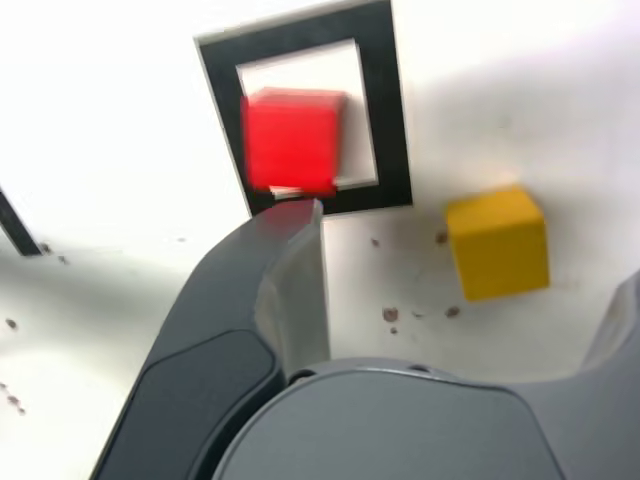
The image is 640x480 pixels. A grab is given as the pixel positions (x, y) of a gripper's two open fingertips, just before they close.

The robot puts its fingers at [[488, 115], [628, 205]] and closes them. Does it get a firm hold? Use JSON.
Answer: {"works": false, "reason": "misses"}

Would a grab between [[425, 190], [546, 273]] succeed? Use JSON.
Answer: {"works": true}

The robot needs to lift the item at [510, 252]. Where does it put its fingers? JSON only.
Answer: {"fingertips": [[429, 245], [553, 219]]}

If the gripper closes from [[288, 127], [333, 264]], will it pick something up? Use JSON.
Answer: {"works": false, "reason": "finger_hits_object"}

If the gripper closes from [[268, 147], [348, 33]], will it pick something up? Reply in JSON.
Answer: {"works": false, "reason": "finger_hits_object"}

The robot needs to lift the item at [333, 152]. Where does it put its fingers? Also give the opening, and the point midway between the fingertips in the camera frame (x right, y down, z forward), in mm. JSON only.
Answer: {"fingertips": [[271, 48], [330, 206]], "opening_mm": 84, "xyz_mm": [-7, -54, 199]}

